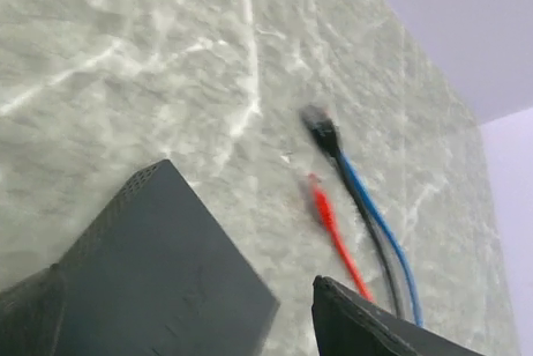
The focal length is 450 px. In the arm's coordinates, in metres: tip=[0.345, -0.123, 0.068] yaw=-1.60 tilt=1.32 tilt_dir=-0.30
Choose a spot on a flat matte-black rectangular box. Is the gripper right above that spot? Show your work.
Flat matte-black rectangular box: at (166, 331)
Spot straight below the gripper: (114, 297)
Offset right in the image: about 0.030 m
Offset up in the image: about -0.010 m
Image right, in the arm's axes = (cos(yaw), sin(yaw)) = (cos(-1.60), sin(-1.60)) = (-0.029, -1.000)
Image up, in the arm's axes = (-sin(yaw), cos(yaw)) = (1.000, -0.029)
Move = offset right * image right + offset up * image up = 0.030 * (-0.029, -1.000) + (-0.010) * (1.000, -0.029) = (-0.011, -0.030) m
New position = tip + move = (0.345, -0.123) + (-0.011, -0.030) = (0.334, -0.153) m
Length of the move = sqrt((-0.011)^2 + (-0.030)^2) = 0.032 m
Lined up (within 0.02 m)? 0.032 >= 0.02, so no
